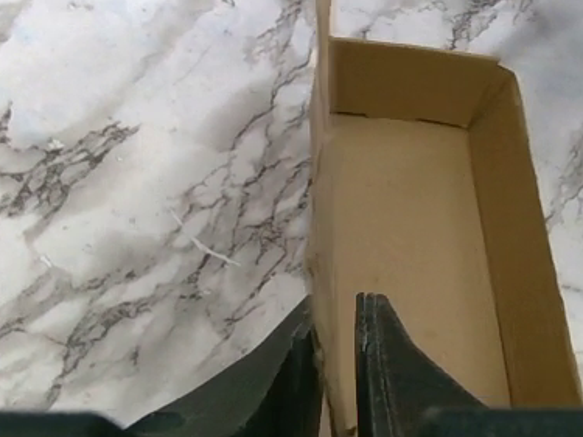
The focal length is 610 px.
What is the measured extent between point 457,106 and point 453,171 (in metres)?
0.035

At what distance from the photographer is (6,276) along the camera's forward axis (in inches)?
10.47

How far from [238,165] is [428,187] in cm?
9.9

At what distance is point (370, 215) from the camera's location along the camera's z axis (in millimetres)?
303

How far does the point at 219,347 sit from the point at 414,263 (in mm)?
101

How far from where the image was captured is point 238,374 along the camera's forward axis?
9.5cm

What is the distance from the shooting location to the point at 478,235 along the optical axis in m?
0.308

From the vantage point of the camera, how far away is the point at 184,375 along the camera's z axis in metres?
0.256

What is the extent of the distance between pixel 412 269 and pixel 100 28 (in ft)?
0.675

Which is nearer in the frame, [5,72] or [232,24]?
[5,72]

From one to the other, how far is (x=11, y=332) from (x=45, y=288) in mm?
21

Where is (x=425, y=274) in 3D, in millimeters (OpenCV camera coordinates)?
(66, 27, 292)

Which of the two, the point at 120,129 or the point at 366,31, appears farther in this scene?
the point at 366,31

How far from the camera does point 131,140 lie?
0.306 meters

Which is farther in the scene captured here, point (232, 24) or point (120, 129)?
point (232, 24)

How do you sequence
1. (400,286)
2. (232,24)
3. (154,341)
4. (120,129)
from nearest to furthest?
(154,341), (400,286), (120,129), (232,24)

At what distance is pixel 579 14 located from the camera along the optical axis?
41.0 centimetres

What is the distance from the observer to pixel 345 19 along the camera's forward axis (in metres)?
0.369

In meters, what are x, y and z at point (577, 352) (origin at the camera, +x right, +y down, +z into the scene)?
(0.142, 0.066, 0.285)

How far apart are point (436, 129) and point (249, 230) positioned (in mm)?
122

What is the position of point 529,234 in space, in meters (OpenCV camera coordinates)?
(0.108, 0.007, 0.267)

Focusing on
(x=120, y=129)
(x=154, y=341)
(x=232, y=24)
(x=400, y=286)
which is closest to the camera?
(x=154, y=341)

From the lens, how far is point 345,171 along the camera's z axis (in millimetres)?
314
